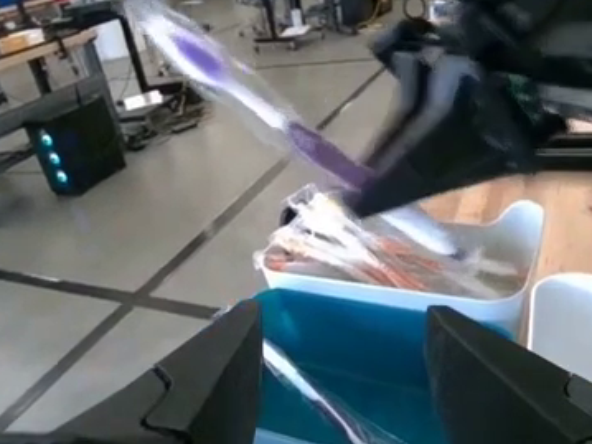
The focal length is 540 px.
[INFO] the pale bin seen at [403, 256] separation from fingertips (cm): 32.2
